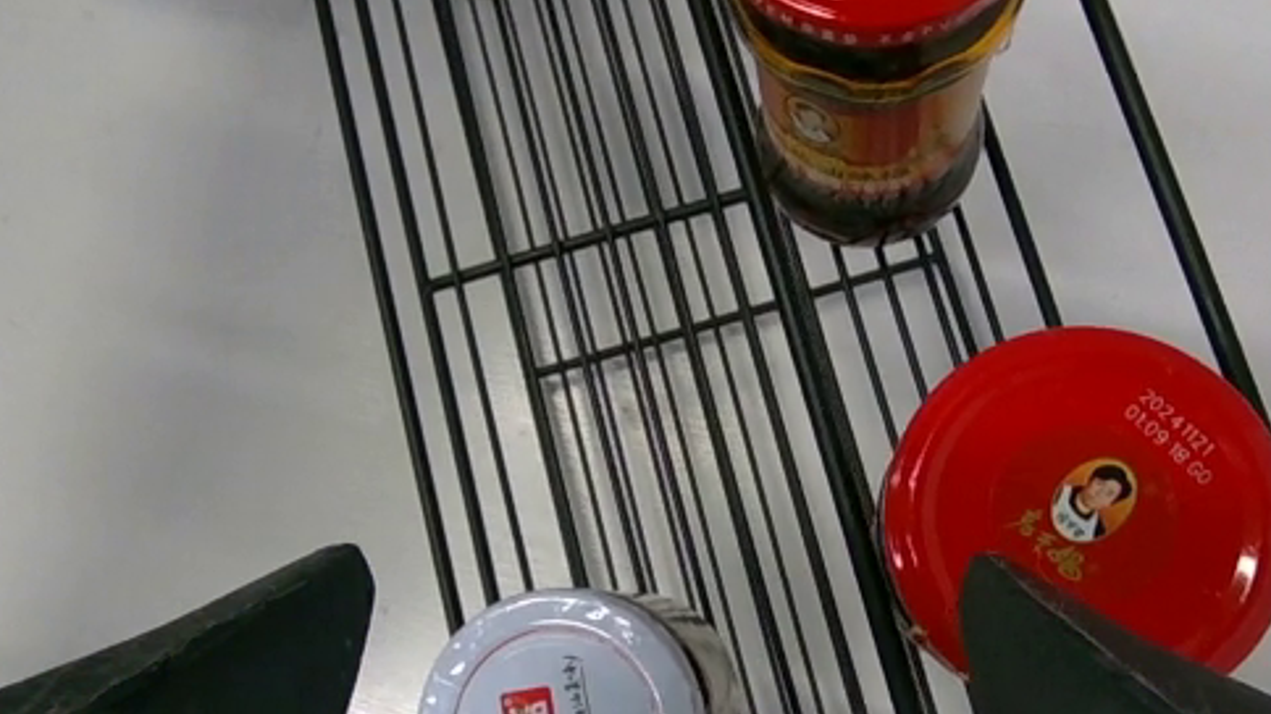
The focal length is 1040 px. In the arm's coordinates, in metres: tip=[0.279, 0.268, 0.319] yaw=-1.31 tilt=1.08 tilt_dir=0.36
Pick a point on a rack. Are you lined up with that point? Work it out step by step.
Rack: at (660, 392)
Going straight down, the gripper lands at: (813, 622)
Gap right in the image ≈ -0.067 m
Gap up in the image ≈ 0.102 m
Image right, in the arm's axes = (cos(yaw), sin(yaw)) = (cos(-1.31), sin(-1.31)) = (0.258, -0.966)
Image up, in the arm's axes = (-sin(yaw), cos(yaw)) = (0.966, 0.258)
Move = gap right × image right + gap up × image up = -0.067 × (0.258, -0.966) + 0.102 × (0.966, 0.258) = (0.081, 0.091) m
Target = tip + move = (0.279, 0.268) + (0.081, 0.091) = (0.360, 0.359) m
Distance to move = √(0.081² + 0.091²) = 0.122 m
Lined up (within 0.02 m)? 0.122 ≥ 0.02, so no
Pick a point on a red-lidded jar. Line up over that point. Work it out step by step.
Red-lidded jar: at (1080, 452)
Going straight down, the gripper lands at: (813, 622)
Gap right in the image ≈ 0.065 m
Gap up in the image ≈ 0.021 m
Image right, in the arm's axes = (cos(yaw), sin(yaw)) = (cos(-1.31), sin(-1.31)) = (0.258, -0.966)
Image up, in the arm's axes = (-sin(yaw), cos(yaw)) = (0.966, 0.258)
Move = gap right × image right + gap up × image up = 0.065 × (0.258, -0.966) + 0.021 × (0.966, 0.258) = (0.037, -0.057) m
Target = tip + move = (0.279, 0.268) + (0.037, -0.057) = (0.316, 0.211) m
Distance to move = √(0.037² + (-0.057)²) = 0.068 m
Lined up before the move (within 0.02 m)? 0.068 ≥ 0.02, so no
